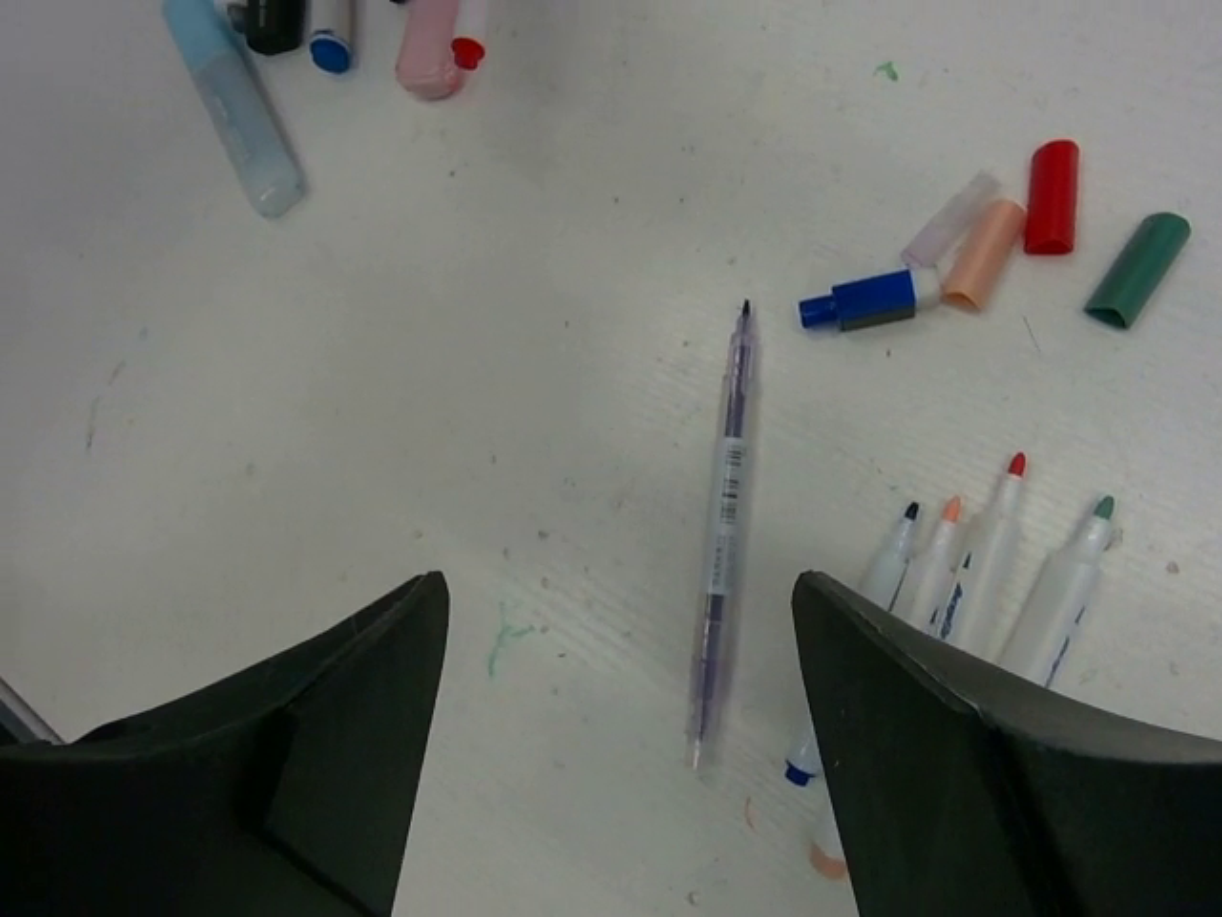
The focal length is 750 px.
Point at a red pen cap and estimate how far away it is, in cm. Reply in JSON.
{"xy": [1054, 163], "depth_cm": 21.1}
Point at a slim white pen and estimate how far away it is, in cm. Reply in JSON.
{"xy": [888, 564], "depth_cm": 21.9}
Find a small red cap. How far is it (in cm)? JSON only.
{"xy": [468, 52], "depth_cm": 28.1}
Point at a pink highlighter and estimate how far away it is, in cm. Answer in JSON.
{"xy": [426, 71], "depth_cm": 28.4}
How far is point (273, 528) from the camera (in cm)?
29.6
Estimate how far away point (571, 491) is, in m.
0.26
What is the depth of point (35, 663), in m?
0.33
